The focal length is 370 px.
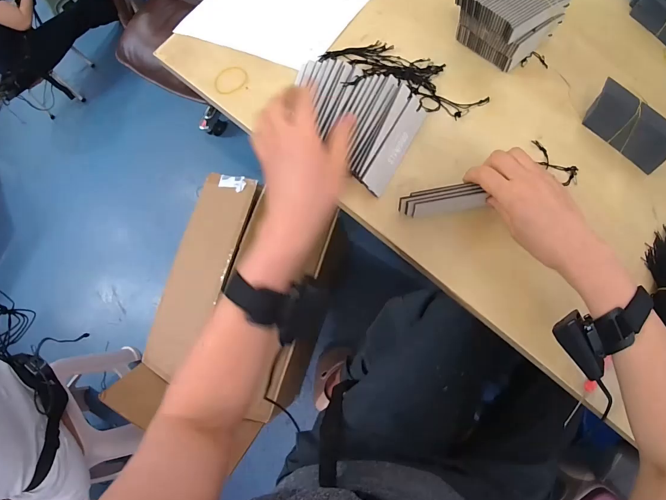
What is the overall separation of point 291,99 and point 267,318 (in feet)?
0.670

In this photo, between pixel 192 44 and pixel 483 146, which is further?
pixel 192 44

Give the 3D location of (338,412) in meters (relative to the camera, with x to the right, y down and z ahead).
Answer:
(0.007, 0.250, 0.526)

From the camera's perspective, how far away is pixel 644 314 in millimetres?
215

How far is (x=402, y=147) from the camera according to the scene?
401mm

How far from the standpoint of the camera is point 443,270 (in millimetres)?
372

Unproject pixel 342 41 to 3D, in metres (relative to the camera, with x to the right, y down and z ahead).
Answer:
(0.013, -0.289, 0.453)

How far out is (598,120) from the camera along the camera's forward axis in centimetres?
37.8

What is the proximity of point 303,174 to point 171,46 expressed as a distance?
16.39 inches

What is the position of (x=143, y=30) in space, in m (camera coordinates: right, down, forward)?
(-0.615, -0.682, 0.905)

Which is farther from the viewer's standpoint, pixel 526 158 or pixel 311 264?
pixel 311 264

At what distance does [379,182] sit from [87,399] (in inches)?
56.06

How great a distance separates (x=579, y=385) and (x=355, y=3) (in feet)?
1.992

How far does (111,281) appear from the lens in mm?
1247

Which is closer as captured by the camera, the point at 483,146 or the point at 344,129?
the point at 344,129

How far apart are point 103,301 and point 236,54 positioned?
1154mm

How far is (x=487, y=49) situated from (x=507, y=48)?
39mm

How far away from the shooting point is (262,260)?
0.311m

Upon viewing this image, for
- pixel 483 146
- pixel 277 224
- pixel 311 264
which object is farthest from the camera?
pixel 311 264

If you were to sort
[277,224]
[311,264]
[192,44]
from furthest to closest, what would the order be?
[311,264] → [192,44] → [277,224]

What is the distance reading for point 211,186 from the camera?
0.892 metres

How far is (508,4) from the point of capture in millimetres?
326

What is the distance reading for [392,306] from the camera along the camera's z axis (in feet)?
2.225
